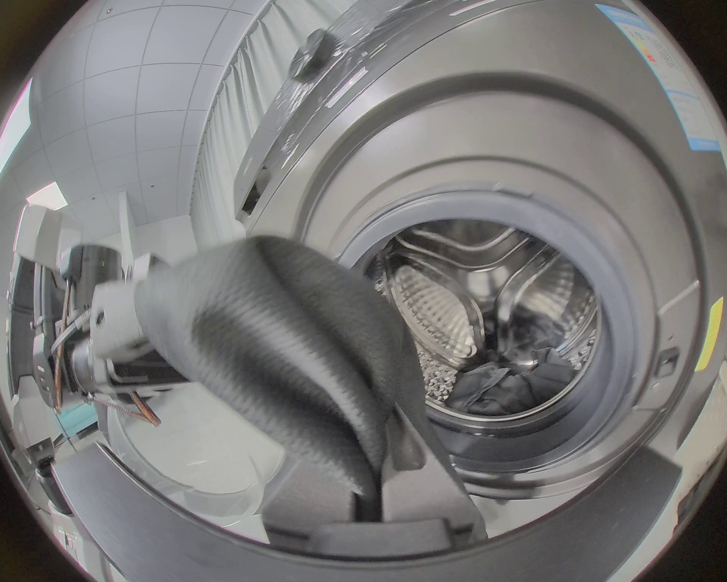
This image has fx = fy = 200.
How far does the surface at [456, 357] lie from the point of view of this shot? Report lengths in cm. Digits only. 47.7
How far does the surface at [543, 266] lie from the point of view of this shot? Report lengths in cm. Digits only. 29.3
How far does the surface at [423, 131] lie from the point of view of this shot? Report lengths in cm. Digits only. 11.0
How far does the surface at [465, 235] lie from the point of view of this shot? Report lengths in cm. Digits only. 36.9
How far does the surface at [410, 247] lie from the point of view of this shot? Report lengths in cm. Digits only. 46.3
